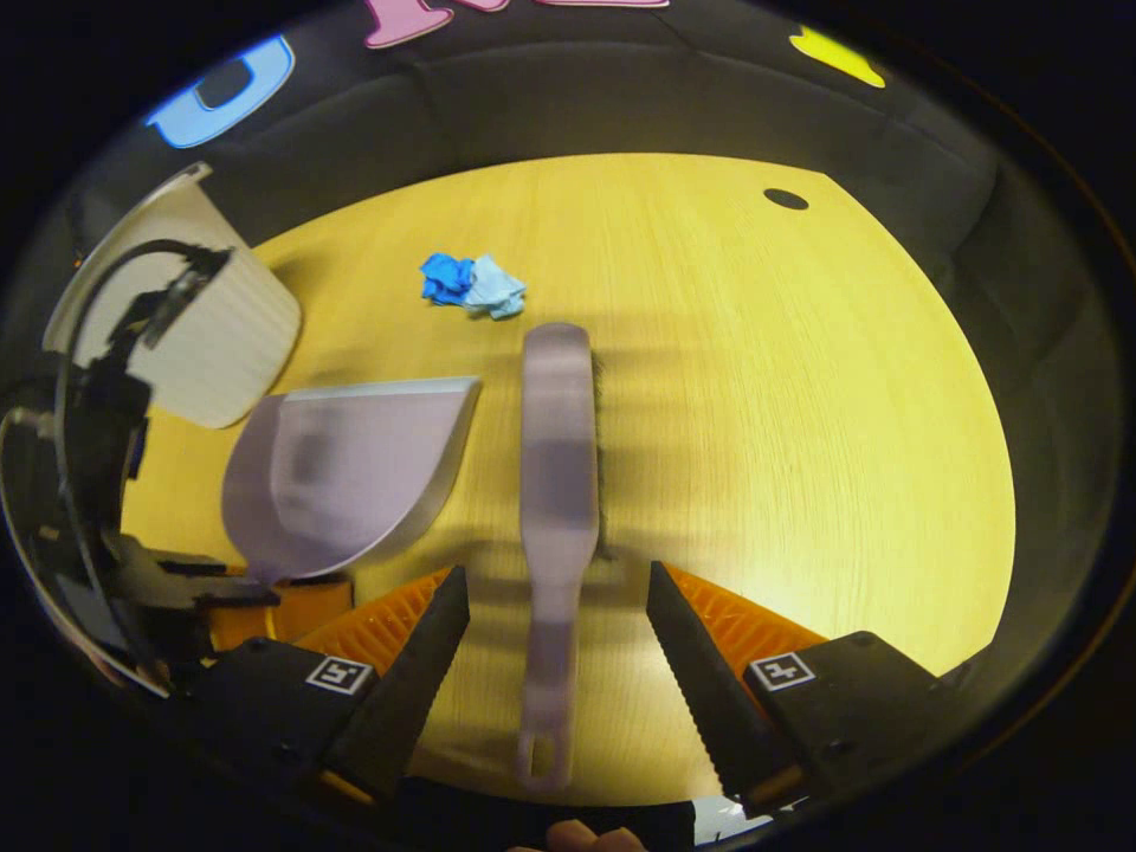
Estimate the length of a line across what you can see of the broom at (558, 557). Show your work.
Physical size: about 2.7 cm
Endpoints: (526, 557), (593, 557)
Apparent size = 593 - 526 = 67 px
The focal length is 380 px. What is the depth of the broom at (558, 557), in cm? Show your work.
Distance from the camera = focal length * physical size / apparent size = 380 * 2.7 / 67 = 15.3 cm
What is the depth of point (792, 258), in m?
0.24
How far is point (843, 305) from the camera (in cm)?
21.7
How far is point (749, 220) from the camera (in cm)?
27.0
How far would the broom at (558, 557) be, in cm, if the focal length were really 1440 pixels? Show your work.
Distance from the camera = focal length * physical size / apparent size = 1440 * 2.7 / 67 = 58.0 cm
